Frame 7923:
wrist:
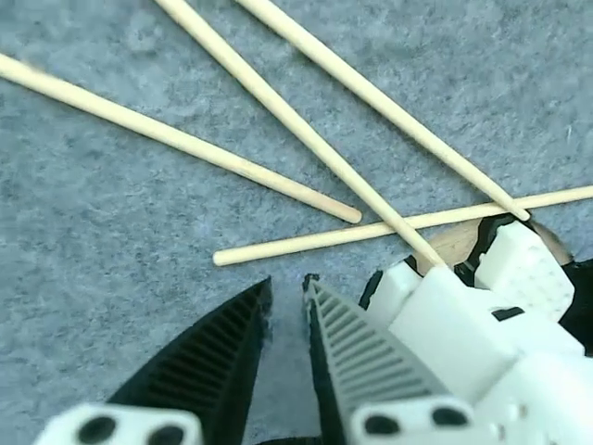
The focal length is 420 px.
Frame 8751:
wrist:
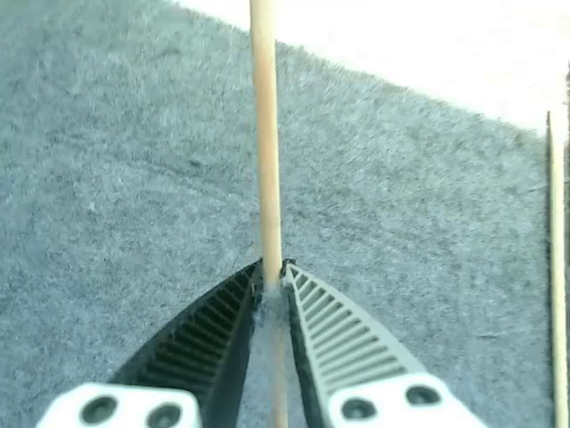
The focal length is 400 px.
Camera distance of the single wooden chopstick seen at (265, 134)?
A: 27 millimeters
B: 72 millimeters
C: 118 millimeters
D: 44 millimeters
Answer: C
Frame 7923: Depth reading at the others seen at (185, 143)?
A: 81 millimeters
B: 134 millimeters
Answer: B
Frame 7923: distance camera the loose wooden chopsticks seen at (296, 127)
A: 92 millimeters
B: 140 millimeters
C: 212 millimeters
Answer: B
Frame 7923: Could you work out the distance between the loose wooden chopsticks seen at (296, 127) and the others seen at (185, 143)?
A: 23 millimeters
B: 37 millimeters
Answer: B
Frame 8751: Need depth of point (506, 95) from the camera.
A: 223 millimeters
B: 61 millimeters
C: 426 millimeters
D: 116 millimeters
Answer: A
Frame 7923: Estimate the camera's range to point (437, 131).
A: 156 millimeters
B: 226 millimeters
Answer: A
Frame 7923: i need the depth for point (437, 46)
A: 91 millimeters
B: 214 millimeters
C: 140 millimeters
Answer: C
